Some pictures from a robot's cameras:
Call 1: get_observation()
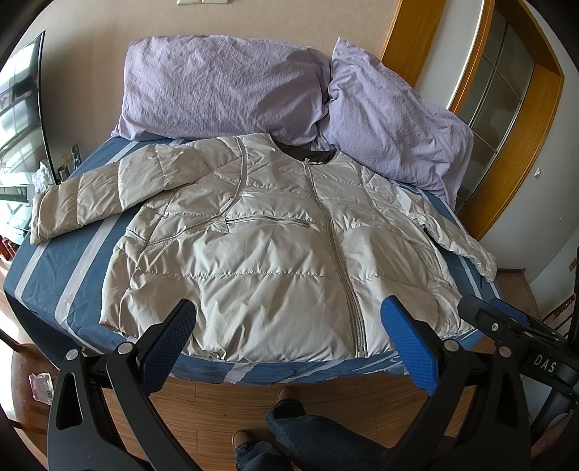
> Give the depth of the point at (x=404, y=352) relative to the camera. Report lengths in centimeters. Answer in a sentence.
The estimated depth of the point at (x=404, y=352) from the camera is 7.9 centimeters.
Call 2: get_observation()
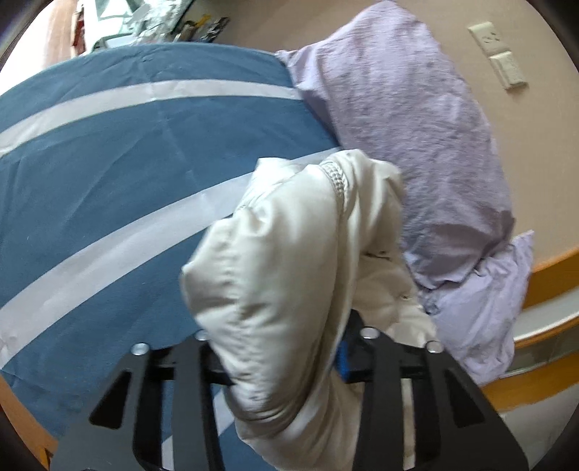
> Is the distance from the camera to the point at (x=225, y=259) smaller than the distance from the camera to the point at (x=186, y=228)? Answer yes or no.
Yes.
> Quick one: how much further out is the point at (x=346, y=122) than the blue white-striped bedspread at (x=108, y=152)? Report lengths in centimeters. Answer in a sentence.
From the camera, the point at (x=346, y=122) is more distant than the blue white-striped bedspread at (x=108, y=152) by 21.7 centimeters.
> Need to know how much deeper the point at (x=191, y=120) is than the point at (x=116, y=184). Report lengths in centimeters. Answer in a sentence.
The additional distance from the camera to the point at (x=191, y=120), beyond the point at (x=116, y=184), is 4.4 centimeters.
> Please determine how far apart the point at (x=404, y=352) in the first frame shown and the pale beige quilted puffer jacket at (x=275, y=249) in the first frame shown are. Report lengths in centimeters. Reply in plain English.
Straight-line distance, the point at (x=404, y=352) in the first frame shown to the pale beige quilted puffer jacket at (x=275, y=249) in the first frame shown: 20.0 centimeters.
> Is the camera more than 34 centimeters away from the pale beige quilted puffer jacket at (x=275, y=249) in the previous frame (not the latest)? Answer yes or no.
No.
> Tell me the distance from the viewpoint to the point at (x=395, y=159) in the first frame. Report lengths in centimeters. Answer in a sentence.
The scene depth at the point at (x=395, y=159) in the first frame is 59.7 centimeters.
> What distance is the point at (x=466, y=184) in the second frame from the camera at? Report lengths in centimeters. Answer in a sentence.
The point at (x=466, y=184) in the second frame has a depth from the camera of 28.3 centimeters.
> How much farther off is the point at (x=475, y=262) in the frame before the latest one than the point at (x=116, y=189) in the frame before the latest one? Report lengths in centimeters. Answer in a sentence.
Subtracting the depth of the point at (x=116, y=189) in the frame before the latest one from that of the point at (x=475, y=262) in the frame before the latest one gives 10.3 centimeters.
